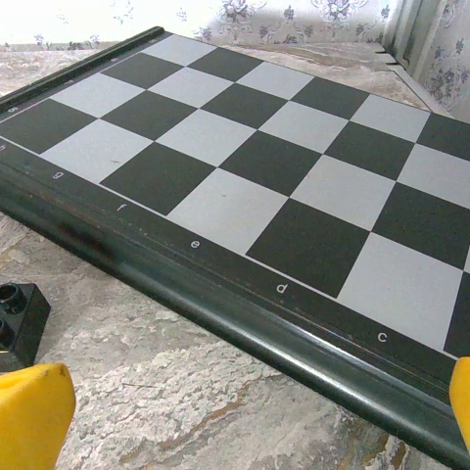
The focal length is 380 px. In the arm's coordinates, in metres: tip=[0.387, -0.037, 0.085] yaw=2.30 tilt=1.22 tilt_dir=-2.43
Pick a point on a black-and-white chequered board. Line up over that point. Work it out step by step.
Black-and-white chequered board: pixel (419, 220)
Going straight down, the gripper lands at: (254, 456)
Offset right in the image ≈ 0.073 m
Offset up in the image ≈ 0.083 m
Image right, in the arm's axes = (cos(yaw), sin(yaw)) = (cos(2.30), sin(2.30)) = (-0.666, 0.746)
Image up, in the arm's axes = (-sin(yaw), cos(yaw)) = (-0.746, -0.666)
Move = offset right * image right + offset up * image up = 0.073 * (-0.666, 0.746) + 0.083 * (-0.746, -0.666) = (-0.111, -0.001) m
Target = tip + move = (0.387, -0.037) + (-0.111, -0.001) = (0.276, -0.038) m
Distance to move = sqrt((-0.111)^2 + (-0.001)^2) = 0.111 m
Lined up to begin with (within 0.02 m)? 0.111 >= 0.02, so no
